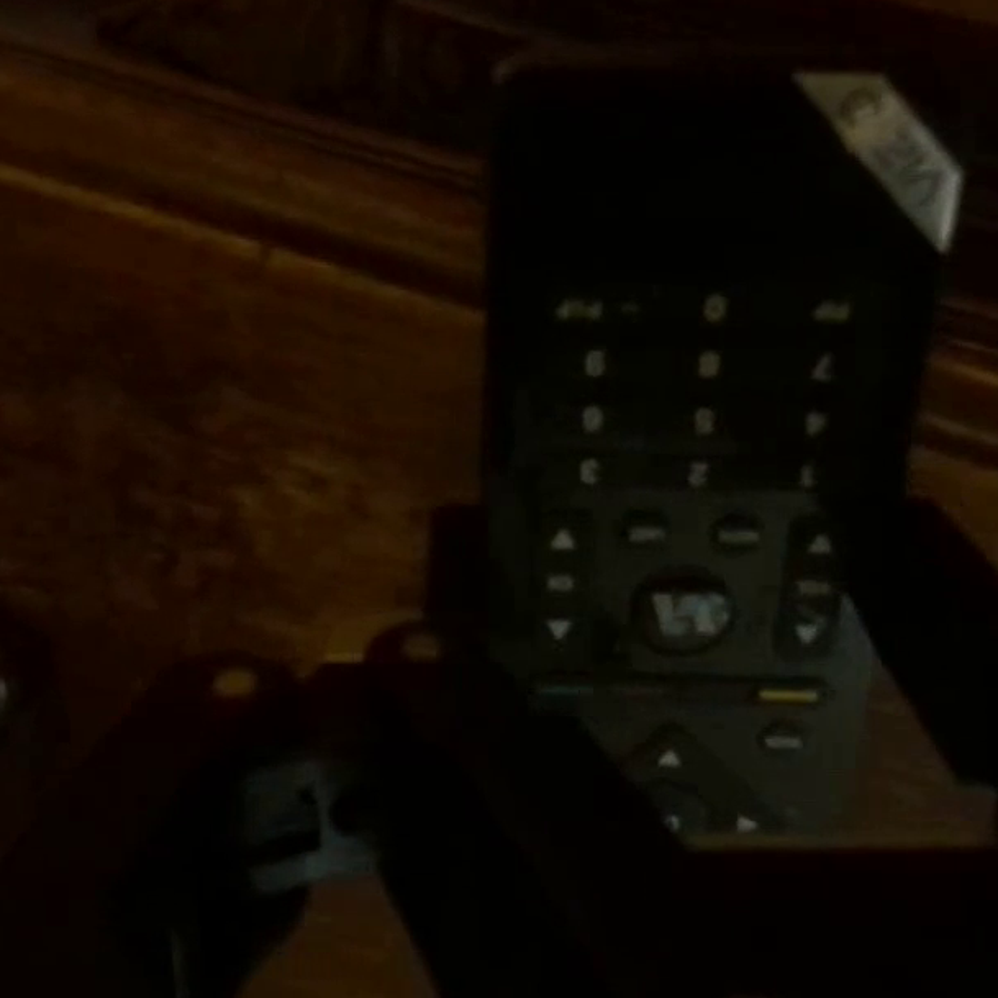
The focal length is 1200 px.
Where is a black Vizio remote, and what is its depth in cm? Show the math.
Position in the image: (720, 199)
Endpoints: (484, 439), (905, 459)
Size in the image = √((905 - 484)² + (459 - 439)²) = 421 px
Actual size ≈ 5.3 cm
Depth = focal length · actual size / size in the image = 1200 · 5.3 / 421 = 15.1 cm
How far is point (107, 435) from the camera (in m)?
0.203
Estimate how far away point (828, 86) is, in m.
0.135
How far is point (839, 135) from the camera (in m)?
0.137
